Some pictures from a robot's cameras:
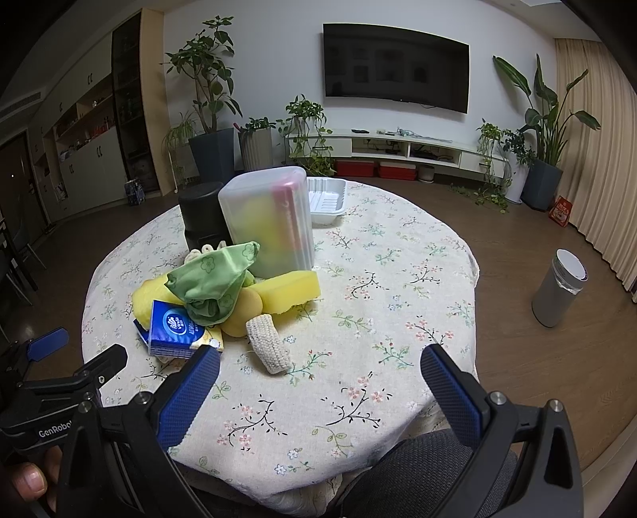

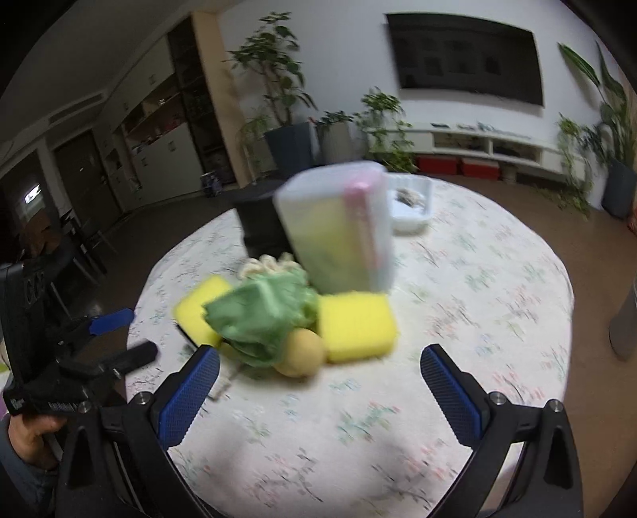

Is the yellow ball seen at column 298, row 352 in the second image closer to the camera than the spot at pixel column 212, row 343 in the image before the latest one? Yes
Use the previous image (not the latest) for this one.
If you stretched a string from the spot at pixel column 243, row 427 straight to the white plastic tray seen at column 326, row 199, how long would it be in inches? 18.3
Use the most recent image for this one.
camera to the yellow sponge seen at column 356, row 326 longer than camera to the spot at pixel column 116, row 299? No
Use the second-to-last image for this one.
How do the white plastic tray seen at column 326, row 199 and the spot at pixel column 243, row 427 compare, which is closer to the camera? spot at pixel column 243, row 427
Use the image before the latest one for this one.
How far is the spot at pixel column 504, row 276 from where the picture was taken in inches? 40.5
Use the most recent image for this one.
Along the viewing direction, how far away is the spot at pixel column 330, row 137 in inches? 67.3
